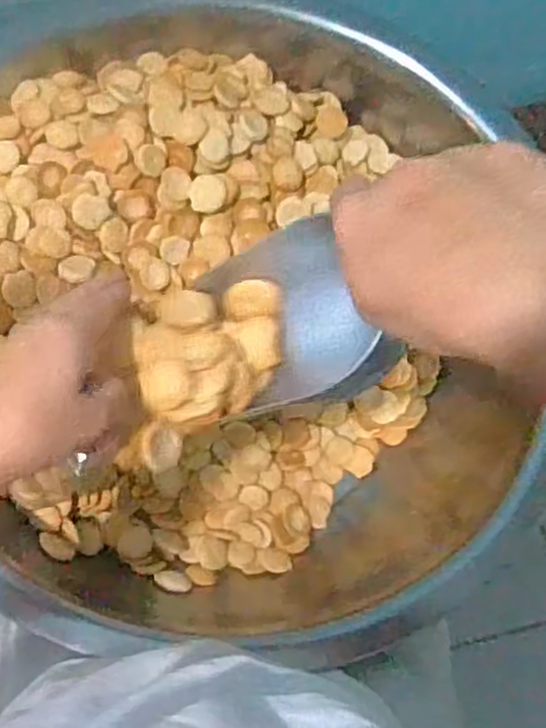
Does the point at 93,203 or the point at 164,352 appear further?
the point at 93,203

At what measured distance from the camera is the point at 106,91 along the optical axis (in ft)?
2.193

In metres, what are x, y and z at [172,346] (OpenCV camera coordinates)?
(-0.062, -0.011, 0.410)

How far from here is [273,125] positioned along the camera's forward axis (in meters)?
0.716

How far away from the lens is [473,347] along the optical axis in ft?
0.917

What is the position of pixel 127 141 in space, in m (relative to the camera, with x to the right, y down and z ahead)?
(-0.140, -0.208, 0.652)

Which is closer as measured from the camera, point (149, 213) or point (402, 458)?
point (149, 213)

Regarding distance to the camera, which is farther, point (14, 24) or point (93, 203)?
point (14, 24)

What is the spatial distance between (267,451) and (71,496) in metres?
0.210

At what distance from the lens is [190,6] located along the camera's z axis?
29.39 inches

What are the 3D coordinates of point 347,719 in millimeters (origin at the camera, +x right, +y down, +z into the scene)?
(30, 153, 305)

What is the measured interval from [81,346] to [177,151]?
380mm

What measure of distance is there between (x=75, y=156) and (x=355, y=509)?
1.473 ft

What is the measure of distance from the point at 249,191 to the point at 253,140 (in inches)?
1.96

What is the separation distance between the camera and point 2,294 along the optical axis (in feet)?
2.032

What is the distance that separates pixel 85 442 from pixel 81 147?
0.401 metres

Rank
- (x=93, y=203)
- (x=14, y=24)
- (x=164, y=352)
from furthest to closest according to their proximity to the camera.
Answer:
(x=14, y=24), (x=93, y=203), (x=164, y=352)

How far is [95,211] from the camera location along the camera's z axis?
0.648 metres

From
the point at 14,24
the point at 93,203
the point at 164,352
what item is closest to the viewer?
the point at 164,352

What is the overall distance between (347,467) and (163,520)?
20.3 centimetres

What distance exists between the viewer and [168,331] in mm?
417

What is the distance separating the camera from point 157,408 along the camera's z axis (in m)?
0.390

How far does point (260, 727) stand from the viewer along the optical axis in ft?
0.957
